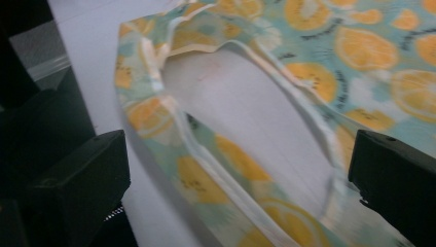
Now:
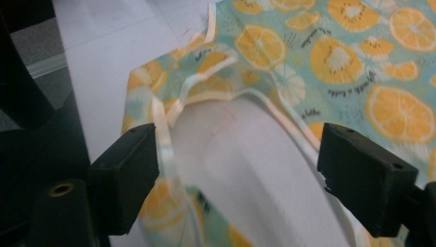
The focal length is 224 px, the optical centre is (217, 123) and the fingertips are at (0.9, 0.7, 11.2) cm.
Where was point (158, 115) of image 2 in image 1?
[147, 51]
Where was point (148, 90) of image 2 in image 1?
[137, 33]
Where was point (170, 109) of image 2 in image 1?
[158, 52]
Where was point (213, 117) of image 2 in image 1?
[198, 67]
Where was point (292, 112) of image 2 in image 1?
[270, 56]
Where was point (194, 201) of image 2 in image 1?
[185, 119]
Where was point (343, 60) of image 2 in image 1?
[313, 9]
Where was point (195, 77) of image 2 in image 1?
[179, 18]
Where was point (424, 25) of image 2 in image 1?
out of view
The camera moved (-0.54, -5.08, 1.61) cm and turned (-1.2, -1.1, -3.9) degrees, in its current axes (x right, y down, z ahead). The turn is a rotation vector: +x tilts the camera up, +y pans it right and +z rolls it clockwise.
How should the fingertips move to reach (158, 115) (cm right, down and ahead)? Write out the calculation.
In image 1: (147, 51)
Lens distortion: small
Corrected for the turn = (147, 51) rotated by (1.2, 1.1, 3.9) degrees = (156, 42)
Shift in y = 42 - 115 = -73 px
Pixels from centre = 42 - 123 = -81 px
Depth = (focal length * move down - pixels from centre * move ahead) / shift = (224 * (-5.08) - (-81) * 1.61) / (-73) = (-1137.92 - (-130.41)) / (-73) = -1007.51 / (-73) = 13.8 cm
Right of the camera = (x - centre x) * depth / focal length = (158 - 217) * 13.8 / 224 = -3.6 cm
Down from the camera = (y - centre y) * depth / focal length = (115 - 123) * 13.8 / 224 = -0.5 cm
Offset = (right, down, depth) - fingertips = (-3.6, -0.5, 13.8) - (0.9, 0.7, 11.2) = (-4.5, -1.2, 2.6) cm
Is that point where the fingertips would close? no
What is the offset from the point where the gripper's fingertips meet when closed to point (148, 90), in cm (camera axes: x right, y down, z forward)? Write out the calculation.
In image 1: (137, 33)
Lens distortion: small
Corrected for the turn = (137, 33) rotated by (1.2, 1.1, 3.9) degrees = (148, 23)
Shift in y = 23 - 90 = -67 px
Pixels from centre = 23 - 123 = -100 px
Depth = (focal length * move down - pixels from centre * move ahead) / shift = (224 * (-5.08) - (-100) * 1.61) / (-67) = (-1137.92 - (-161)) / (-67) = -976.92 / (-67) = 14.6 cm
Right of the camera = (x - centre x) * depth / focal length = (148 - 217) * 14.6 / 224 = -4.5 cm
Down from the camera = (y - centre y) * depth / focal length = (90 - 123) * 14.6 / 224 = -2.2 cm
Offset = (right, down, depth) - fingertips = (-4.5, -2.2, 14.6) - (0.9, 0.7, 11.2) = (-5.4, -2.9, 3.4) cm
Is that point where the fingertips would close? no
